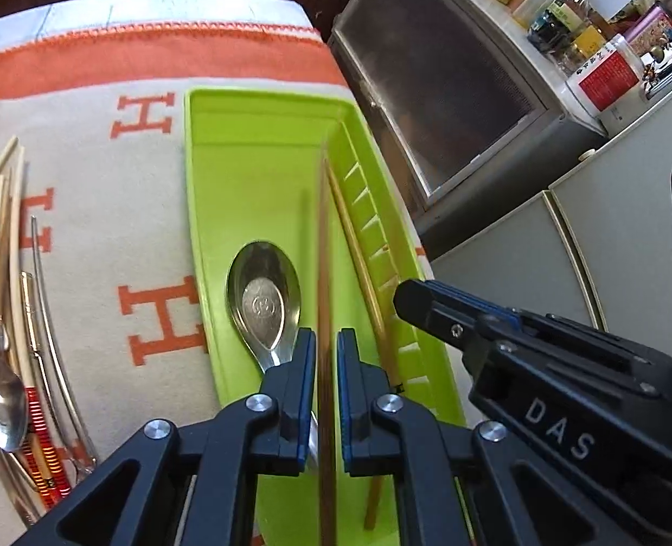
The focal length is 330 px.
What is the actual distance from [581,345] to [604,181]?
0.394m

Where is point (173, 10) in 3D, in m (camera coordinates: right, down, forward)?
(-0.179, -0.283, 0.248)

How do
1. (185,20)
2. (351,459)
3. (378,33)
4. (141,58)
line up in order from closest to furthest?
(351,459) < (141,58) < (185,20) < (378,33)

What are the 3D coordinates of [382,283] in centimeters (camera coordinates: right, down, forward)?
(2.9, 0.6, 20.9)

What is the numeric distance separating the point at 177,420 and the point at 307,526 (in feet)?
0.309

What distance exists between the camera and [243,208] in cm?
20.4

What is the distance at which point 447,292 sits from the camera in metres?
0.132

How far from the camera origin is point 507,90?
41.9 centimetres

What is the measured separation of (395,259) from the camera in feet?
0.648

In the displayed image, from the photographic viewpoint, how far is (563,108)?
0.338m

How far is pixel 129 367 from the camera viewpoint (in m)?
0.146

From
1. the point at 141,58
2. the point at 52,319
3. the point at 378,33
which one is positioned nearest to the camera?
the point at 52,319

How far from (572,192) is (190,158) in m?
0.493

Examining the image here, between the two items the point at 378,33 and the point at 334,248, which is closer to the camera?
the point at 334,248

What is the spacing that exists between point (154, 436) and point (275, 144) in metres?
0.211

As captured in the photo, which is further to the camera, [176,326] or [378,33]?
[378,33]

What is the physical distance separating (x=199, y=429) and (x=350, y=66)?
0.840m

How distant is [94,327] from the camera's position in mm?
143

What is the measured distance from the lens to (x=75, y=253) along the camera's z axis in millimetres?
149

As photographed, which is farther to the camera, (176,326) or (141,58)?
(141,58)

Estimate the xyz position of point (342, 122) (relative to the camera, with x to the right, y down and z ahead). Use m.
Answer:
(0.005, -0.109, 0.227)

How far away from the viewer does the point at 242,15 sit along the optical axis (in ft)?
0.933

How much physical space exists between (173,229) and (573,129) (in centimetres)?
52.9
